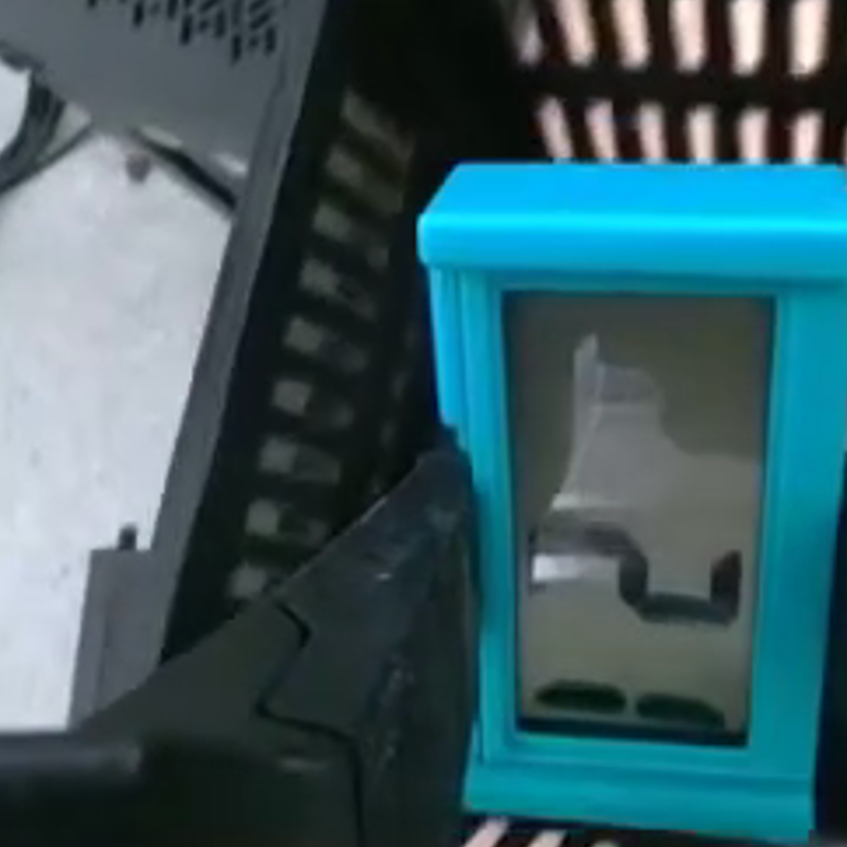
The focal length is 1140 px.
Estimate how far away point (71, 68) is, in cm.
55.1
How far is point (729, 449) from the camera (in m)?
0.093
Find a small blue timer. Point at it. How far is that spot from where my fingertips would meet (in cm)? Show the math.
Where the fingertips would meet: pixel (643, 494), depth ≈ 11.0 cm
Small blue timer: pixel (642, 285), depth ≈ 8.9 cm
Forward = object depth - fingertip depth = 8.9 - 11.0 = -2.1 cm
Right of the fingertips ≈ -0.2 cm
Down from the fingertips ≈ -2.0 cm
Total distance = sqrt(forward^2 + right^2 + down^2) = sqrt((-2.1)^2 + (-0.2)^2 + (-2.0)^2) = 2.9 cm
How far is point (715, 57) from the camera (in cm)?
13.4
